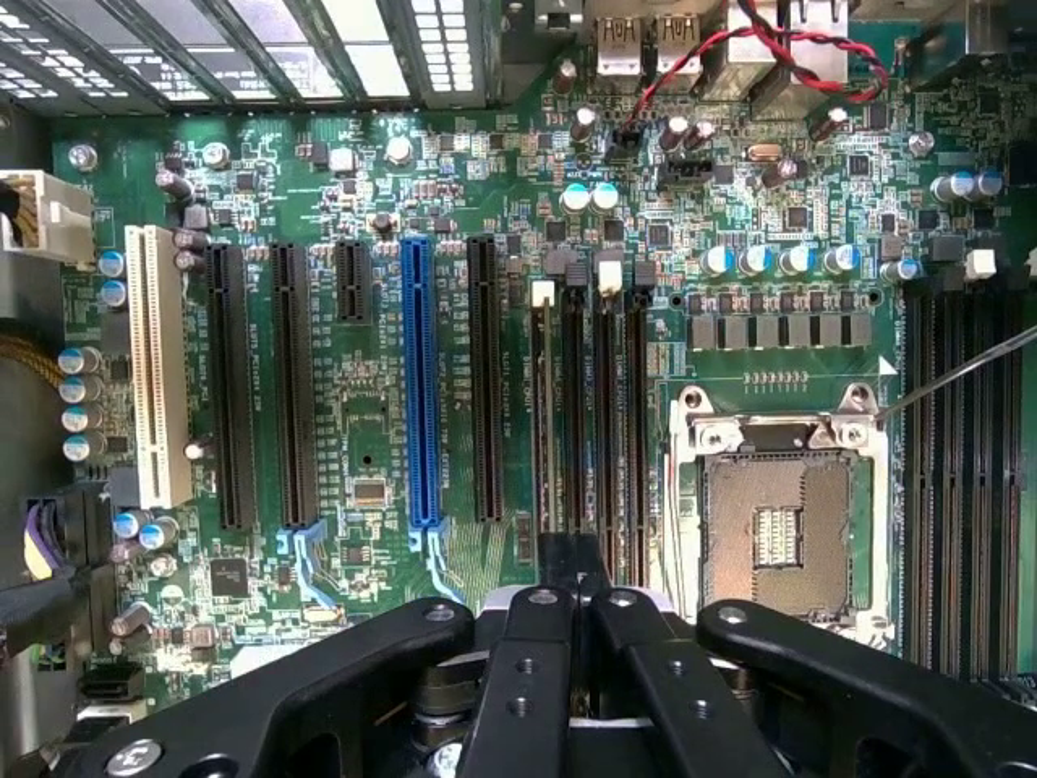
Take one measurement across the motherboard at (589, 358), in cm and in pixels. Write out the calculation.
Real size ≈ 28.1 cm
Endpoints: (68, 395), (945, 334)
Size in pixels = √((945 - 68)² + (395 - 334)²) = 879 px
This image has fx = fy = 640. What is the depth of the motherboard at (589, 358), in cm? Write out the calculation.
Depth = focal length · real size / size in pixels = 640 · 28.1 / 879 = 20.5 cm
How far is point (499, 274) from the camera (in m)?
0.207
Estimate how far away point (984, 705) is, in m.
0.081
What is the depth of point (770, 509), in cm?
21.1
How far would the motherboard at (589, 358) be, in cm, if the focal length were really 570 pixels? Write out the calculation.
Depth = focal length · real size / size in pixels = 570 · 28.1 / 879 = 18.2 cm
